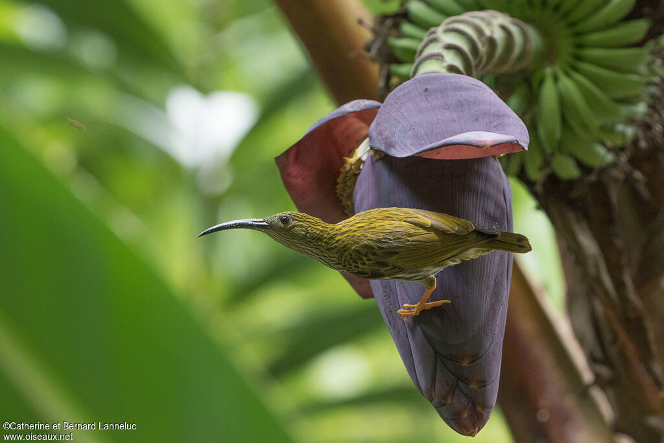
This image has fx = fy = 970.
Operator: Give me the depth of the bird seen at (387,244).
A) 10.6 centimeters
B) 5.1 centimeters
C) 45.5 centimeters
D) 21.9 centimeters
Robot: C
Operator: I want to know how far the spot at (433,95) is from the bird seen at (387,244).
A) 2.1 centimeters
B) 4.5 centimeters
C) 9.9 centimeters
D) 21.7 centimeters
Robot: C
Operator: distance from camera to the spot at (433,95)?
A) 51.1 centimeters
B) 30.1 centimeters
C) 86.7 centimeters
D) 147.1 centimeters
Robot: A
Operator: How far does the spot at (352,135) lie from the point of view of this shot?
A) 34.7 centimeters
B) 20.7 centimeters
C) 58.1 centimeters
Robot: C
